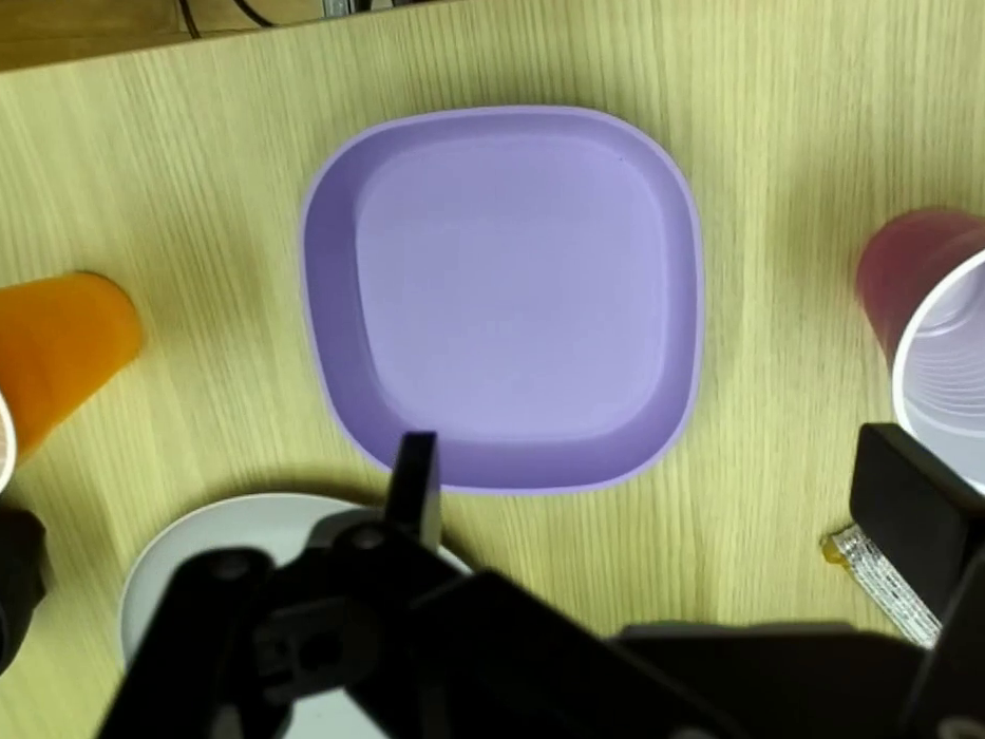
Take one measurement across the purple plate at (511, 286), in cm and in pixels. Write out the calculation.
True size ≈ 18.5 cm
Edge pixels: (502, 107), (502, 493)
Size in the image = 493 − 107 = 386 px
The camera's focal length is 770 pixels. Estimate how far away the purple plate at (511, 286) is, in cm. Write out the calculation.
Depth = focal length × true size / size in the image = 770 × 18.5 / 386 = 36.9 cm
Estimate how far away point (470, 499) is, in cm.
42.9
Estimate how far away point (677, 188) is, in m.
0.325
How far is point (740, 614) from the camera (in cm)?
43.2
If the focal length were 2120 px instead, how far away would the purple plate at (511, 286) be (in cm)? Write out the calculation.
Depth = focal length × true size / size in the image = 2120 × 18.5 / 386 = 101.6 cm
